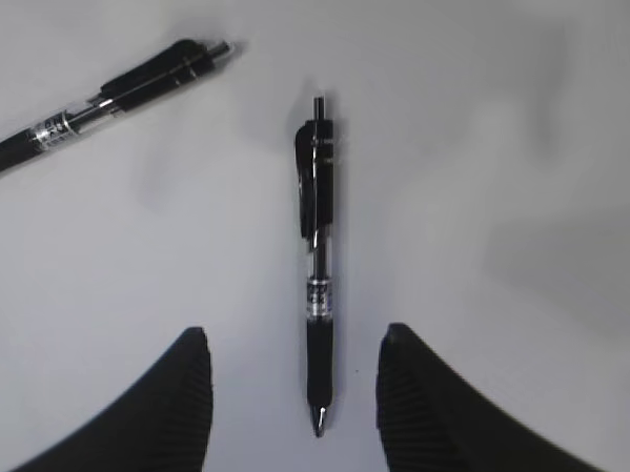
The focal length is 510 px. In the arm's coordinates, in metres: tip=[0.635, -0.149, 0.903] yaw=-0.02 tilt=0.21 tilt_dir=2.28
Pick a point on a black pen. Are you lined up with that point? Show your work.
Black pen: pixel (319, 263)
Going straight down, the gripper lands at: (319, 232)
Offset right in the image ≈ 0.000 m
Offset up in the image ≈ -0.013 m
Image right, in the arm's axes = (cos(yaw), sin(yaw)) = (cos(-0.02), sin(-0.02)) = (1.000, -0.020)
Image up, in the arm's axes = (-sin(yaw), cos(yaw)) = (0.020, 1.000)
Move = offset right × image right + offset up × image up = 0.000 × (1.000, -0.020) + (-0.013) × (0.020, 1.000) = (0.000, -0.013) m
New position = tip + move = (0.635, -0.149) + (0.000, -0.013) = (0.635, -0.162) m
Length of the move = √(0.000² + (-0.013)²) = 0.013 m
Lined up (within 0.02 m)? 0.013 < 0.02, so yes
